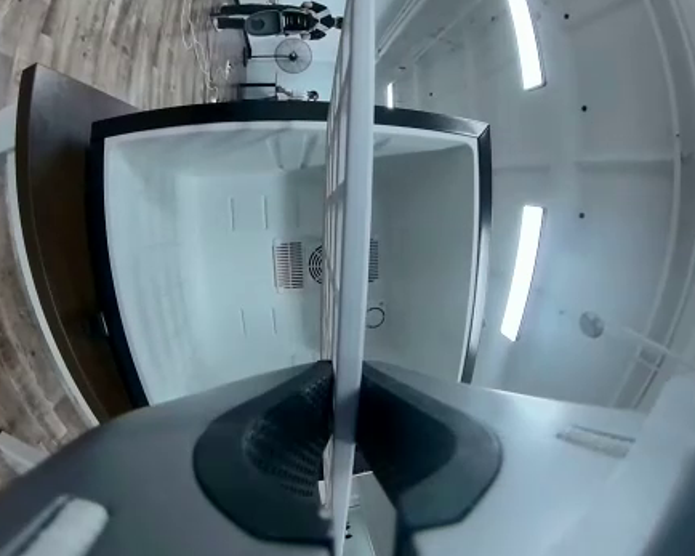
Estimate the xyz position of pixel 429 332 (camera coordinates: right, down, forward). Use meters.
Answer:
(0.132, 0.089, 0.379)

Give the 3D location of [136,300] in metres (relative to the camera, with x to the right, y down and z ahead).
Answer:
(-0.228, 0.031, 0.213)

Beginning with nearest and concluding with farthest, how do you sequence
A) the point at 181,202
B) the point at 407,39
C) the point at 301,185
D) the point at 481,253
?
the point at 481,253
the point at 181,202
the point at 301,185
the point at 407,39

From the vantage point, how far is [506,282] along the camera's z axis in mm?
2451

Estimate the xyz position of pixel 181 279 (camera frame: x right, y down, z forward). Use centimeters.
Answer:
(-25.9, 0.8, 33.3)

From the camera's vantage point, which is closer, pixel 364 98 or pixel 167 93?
pixel 364 98

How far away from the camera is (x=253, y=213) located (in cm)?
39.3

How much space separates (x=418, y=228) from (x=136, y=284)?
0.393 metres

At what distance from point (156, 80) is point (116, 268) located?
1945mm

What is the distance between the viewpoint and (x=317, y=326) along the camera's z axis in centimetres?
47.2

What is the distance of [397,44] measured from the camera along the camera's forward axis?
3.080m

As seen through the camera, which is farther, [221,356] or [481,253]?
[221,356]

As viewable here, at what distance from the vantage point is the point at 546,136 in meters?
1.728

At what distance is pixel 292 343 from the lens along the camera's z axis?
1.545 ft

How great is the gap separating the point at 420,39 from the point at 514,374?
502.4 cm

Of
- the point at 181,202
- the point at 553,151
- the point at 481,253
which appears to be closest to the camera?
the point at 481,253

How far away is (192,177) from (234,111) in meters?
0.221

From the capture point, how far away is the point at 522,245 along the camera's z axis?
5.891 feet

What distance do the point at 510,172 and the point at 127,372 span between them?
3.160 m

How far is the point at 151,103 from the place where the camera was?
107.3 cm

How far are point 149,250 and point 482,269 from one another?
413 millimetres

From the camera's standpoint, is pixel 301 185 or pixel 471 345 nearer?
pixel 471 345

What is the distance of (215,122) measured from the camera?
175 mm
